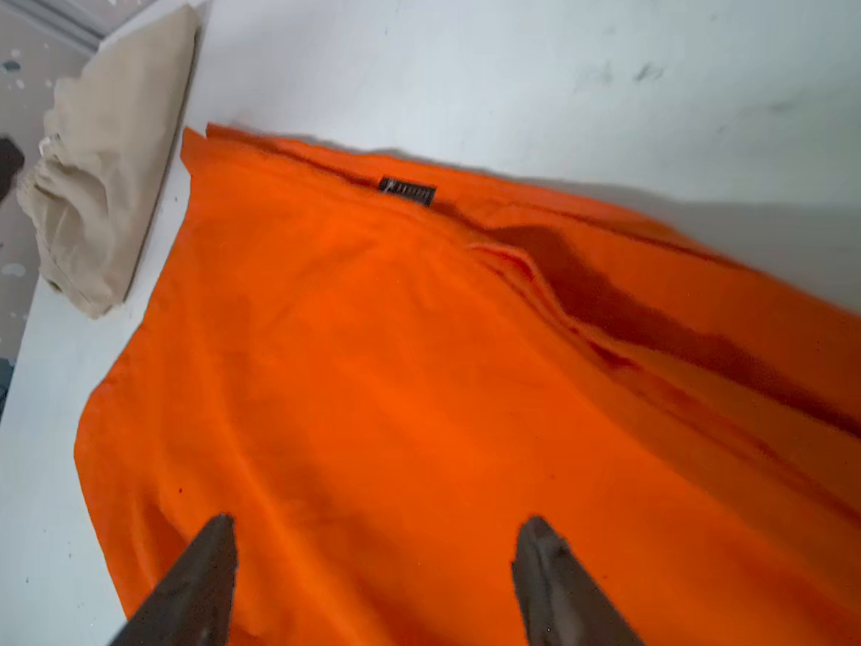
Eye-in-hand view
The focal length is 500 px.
Prompt: Where is the small black label near (x=420, y=193) left-right relative to the gripper fingers, and how far?
Response: Right: 2.8 centimetres.

Prompt: After a 30 centimetres push forward along its pointing axis, is the end effector still shy of the small black label near (x=420, y=193)? Yes or no?
Response: No.

